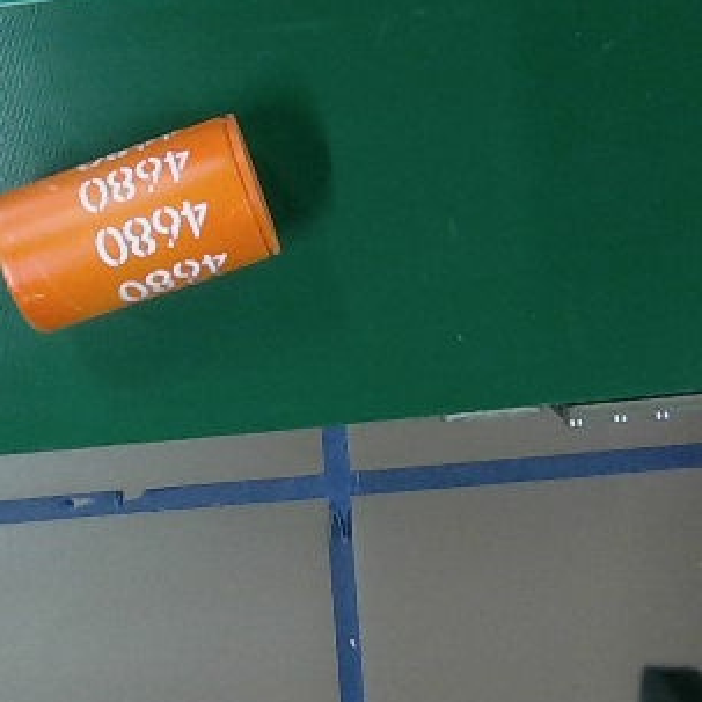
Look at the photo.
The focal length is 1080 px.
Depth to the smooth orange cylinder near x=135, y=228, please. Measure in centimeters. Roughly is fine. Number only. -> 32
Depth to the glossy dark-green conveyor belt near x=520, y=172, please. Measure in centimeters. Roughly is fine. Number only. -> 35
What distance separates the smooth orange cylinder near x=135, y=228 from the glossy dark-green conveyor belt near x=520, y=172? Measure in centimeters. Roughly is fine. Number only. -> 13
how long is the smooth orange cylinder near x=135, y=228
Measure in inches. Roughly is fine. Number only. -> 3
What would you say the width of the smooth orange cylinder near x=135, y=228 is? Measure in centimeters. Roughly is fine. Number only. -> 4
